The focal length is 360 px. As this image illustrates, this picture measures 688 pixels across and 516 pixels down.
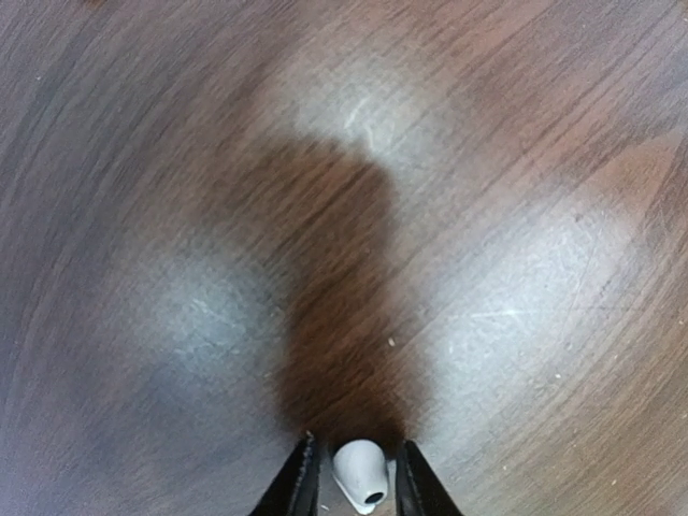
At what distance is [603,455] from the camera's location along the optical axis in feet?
0.338

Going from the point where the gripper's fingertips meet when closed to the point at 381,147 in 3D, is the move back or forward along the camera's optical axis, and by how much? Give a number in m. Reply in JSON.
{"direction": "back", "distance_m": 0.017}

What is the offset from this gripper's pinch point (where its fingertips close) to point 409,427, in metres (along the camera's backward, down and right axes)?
(0.000, -0.009, 0.014)

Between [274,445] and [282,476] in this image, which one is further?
[274,445]

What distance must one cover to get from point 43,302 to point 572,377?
0.529 ft

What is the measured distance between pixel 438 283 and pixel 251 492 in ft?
0.288

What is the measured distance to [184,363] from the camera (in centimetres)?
8.7

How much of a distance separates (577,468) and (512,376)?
61 mm

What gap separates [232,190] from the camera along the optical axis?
0.252ft

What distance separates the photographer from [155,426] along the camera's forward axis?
0.091m

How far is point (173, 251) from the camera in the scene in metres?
0.080

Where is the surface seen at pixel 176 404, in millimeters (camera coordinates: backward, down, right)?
(-90, 38, -50)

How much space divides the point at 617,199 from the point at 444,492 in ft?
0.285

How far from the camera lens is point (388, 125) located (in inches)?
2.95

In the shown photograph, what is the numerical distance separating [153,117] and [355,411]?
0.090 metres

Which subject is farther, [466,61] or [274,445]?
[274,445]

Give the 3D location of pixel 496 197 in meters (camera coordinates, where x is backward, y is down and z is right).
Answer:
(-0.080, -0.017, 0.033)

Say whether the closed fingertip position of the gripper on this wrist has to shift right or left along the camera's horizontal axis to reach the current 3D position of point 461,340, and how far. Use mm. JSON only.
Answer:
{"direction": "right", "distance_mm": 26}

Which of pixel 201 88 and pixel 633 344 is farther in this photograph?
pixel 633 344

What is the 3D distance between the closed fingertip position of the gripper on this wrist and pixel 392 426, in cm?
1.4

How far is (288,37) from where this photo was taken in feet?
0.227

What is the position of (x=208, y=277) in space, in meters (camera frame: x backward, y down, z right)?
(-0.081, 0.002, -0.035)

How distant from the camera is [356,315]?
85 millimetres

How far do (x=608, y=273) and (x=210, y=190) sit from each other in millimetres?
107

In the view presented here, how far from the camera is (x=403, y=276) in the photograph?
3.27 inches
